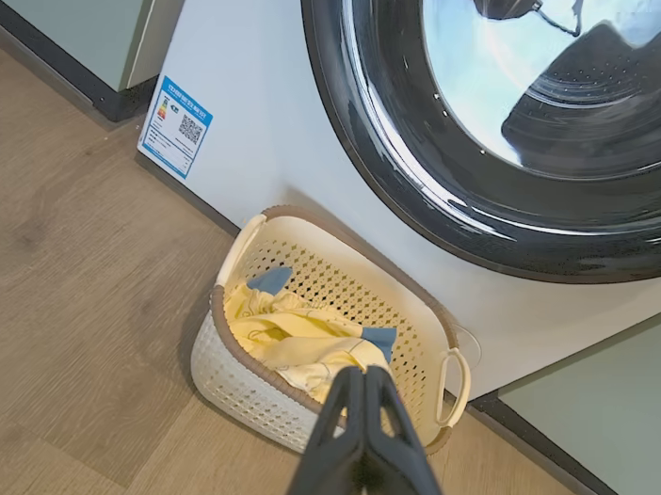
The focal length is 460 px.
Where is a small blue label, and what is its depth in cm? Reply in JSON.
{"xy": [180, 119], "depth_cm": 54.5}
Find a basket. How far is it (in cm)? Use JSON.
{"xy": [343, 279], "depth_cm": 59.8}
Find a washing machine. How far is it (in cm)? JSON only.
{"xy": [577, 140], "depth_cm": 42.7}
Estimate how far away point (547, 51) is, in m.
0.392
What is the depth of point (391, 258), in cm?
58.1
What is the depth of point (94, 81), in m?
0.560
